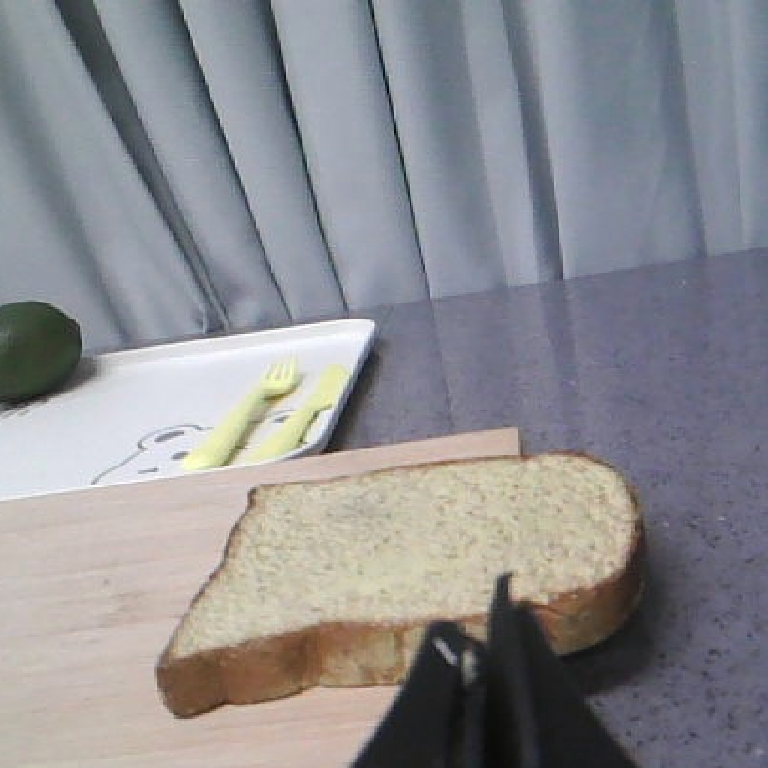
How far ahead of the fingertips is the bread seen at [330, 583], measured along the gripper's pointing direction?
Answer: 15.2 cm
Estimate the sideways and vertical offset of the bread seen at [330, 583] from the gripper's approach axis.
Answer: left by 4.5 cm; down by 7.2 cm
